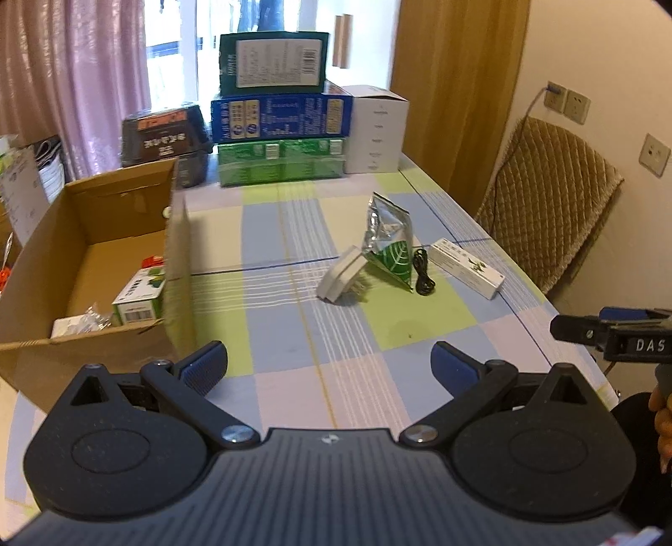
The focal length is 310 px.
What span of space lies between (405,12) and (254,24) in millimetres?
1487

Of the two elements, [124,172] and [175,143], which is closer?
[124,172]

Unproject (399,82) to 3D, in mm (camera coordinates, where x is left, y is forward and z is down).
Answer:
(-193, 743, -511)

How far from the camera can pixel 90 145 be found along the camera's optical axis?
1.191 m

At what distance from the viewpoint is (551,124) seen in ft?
2.409

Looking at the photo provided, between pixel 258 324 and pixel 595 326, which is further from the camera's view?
pixel 258 324

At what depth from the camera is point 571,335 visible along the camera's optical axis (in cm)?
17.1

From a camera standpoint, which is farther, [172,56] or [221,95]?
[172,56]

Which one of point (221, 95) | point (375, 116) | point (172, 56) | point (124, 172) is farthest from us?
point (172, 56)

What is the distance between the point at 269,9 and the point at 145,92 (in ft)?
3.402

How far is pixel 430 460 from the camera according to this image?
0.051 m

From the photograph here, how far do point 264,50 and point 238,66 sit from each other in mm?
55

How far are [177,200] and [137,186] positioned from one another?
4.83 inches

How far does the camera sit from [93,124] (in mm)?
1142

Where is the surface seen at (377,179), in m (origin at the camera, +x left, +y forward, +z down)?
(-0.108, 0.687, -0.201)

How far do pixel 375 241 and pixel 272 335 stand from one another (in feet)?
0.656

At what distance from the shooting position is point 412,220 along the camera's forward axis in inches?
22.47

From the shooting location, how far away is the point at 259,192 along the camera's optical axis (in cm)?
60.9

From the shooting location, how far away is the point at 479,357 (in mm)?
348

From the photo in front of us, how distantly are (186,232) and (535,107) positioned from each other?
1078mm

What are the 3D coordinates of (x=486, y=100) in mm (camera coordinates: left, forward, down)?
(-527, 847, -560)

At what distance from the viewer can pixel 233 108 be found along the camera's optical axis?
517 mm

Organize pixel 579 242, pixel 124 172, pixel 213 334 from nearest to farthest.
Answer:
pixel 213 334, pixel 124 172, pixel 579 242
